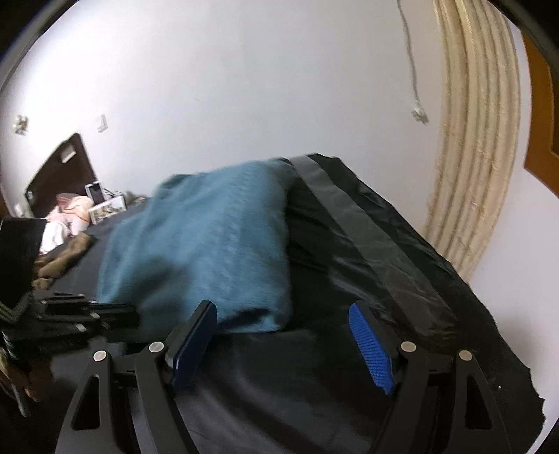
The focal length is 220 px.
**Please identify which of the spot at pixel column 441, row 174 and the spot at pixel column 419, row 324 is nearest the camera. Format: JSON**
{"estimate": "spot at pixel column 419, row 324"}

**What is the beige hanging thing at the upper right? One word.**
Curtain

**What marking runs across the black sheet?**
A lighter greyish stripe runs along the black sheet.

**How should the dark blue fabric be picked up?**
Pinch a loose edge or fold gently between the fingers and lift slowly so it doesn't snag.

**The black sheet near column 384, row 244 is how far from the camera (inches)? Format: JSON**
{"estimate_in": 9.5}

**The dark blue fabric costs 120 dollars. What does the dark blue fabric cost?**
It costs 120 dollars.

